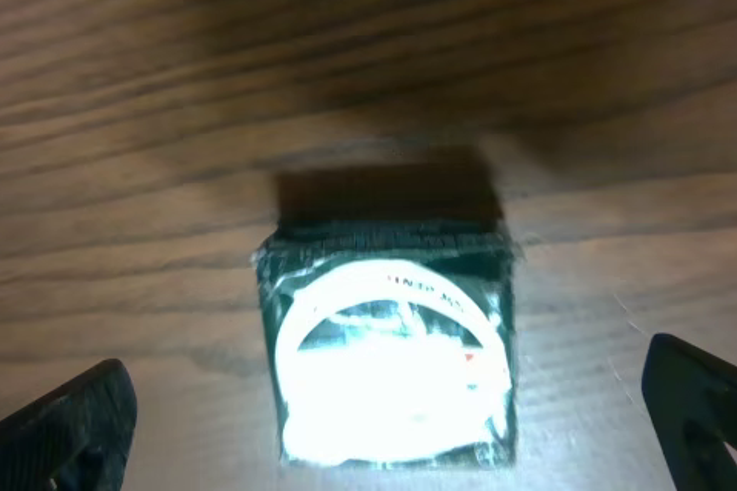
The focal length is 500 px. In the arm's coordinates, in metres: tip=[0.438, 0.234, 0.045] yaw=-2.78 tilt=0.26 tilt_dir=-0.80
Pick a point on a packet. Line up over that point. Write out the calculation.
Packet: pixel (388, 340)
Going straight down, the gripper lands at: (386, 337)
Gap right in the image ≈ 0.001 m
Gap up in the image ≈ 0.000 m
Image right, in the arm's axes = (cos(yaw), sin(yaw)) = (cos(-2.78), sin(-2.78)) = (-0.935, -0.354)
Image up, in the arm's axes = (-sin(yaw), cos(yaw)) = (0.354, -0.935)
Move = gap right · image right + gap up · image up = 0.001 · (-0.935, -0.354) + 0.000 · (0.354, -0.935) = (-0.001, 0.000) m
Goal = tip + move = (0.438, 0.234) + (-0.001, 0.000) = (0.437, 0.234) m
Length of the move = √((-0.001)² + 0.000²) = 0.001 m
Lined up already (within 0.02 m)? 0.001 < 0.02, so yes
